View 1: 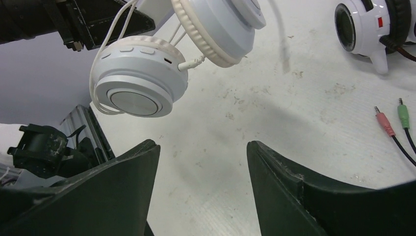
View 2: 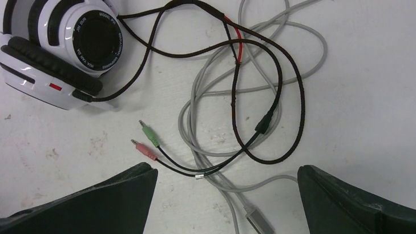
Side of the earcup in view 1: right.
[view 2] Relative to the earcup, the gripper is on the right.
